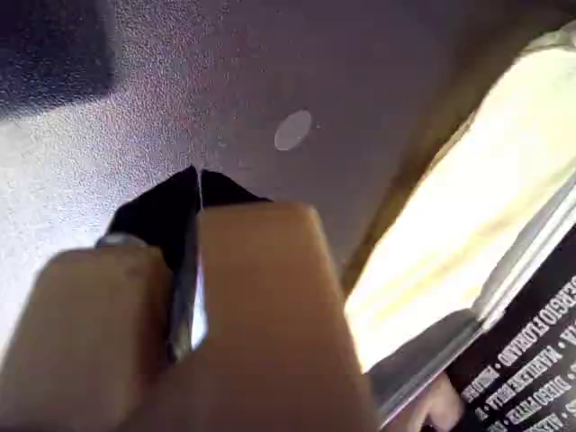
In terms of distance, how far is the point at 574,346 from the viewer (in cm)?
75.7
